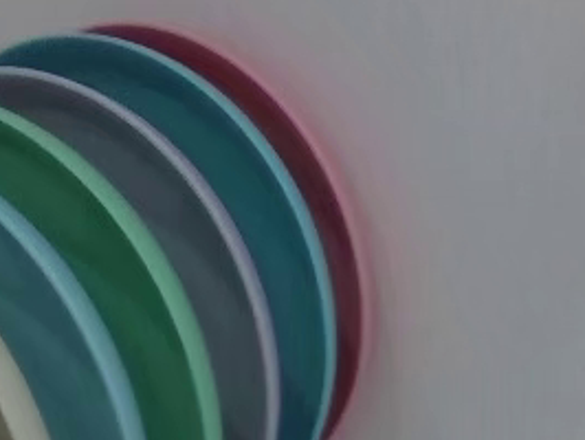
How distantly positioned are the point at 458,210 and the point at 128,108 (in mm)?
116

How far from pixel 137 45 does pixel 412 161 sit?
111 mm

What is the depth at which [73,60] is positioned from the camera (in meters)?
0.47

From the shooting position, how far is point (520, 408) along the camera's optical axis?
1.542 ft

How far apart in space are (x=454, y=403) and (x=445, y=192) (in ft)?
0.27

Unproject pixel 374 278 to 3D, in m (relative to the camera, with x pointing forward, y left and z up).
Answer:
(0.481, -0.029, -0.021)

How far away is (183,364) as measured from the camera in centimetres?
37.5

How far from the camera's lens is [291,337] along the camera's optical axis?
43.4 centimetres

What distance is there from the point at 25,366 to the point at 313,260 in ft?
0.38

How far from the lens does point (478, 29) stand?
1.408 ft

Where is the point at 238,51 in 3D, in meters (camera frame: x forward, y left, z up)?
(0.479, 0.019, 0.059)

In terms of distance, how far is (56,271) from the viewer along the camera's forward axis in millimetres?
353

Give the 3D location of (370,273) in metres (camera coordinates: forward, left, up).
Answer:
(0.480, -0.028, -0.019)

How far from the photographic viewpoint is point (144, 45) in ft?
1.60

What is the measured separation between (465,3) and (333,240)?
0.287 ft

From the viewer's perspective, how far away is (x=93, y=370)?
35.1cm

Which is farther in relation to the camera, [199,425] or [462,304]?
[462,304]

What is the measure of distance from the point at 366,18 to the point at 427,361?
124mm

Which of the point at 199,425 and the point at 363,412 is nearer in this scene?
the point at 199,425

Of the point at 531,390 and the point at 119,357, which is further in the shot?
the point at 531,390

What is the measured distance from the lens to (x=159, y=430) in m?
0.38
